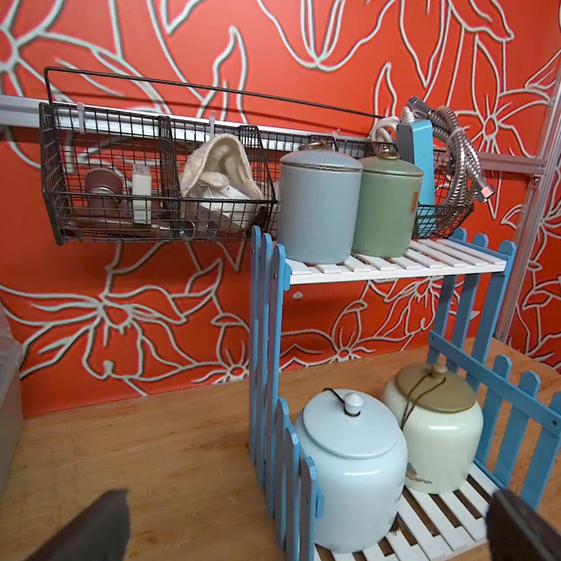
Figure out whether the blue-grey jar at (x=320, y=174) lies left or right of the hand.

Right.

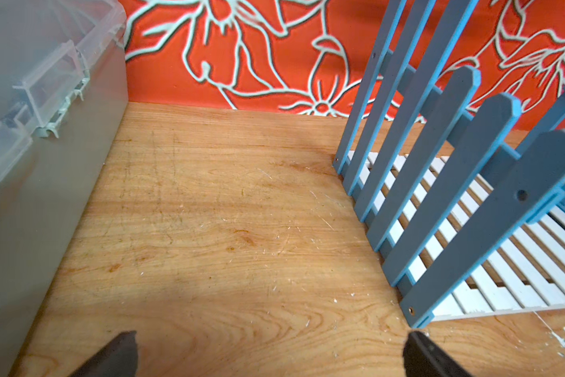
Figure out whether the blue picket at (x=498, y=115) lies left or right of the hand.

Right.

